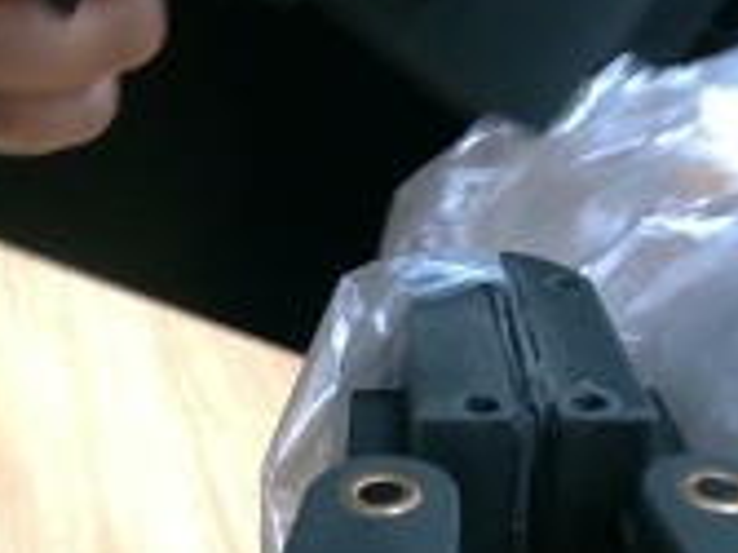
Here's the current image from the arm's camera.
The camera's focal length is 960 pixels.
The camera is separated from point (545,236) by 0.12 m.
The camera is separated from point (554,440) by 0.08 m.
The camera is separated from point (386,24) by 0.11 m.
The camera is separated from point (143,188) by 1.12 m.
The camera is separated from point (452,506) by 0.06 m.
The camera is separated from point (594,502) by 0.08 m.
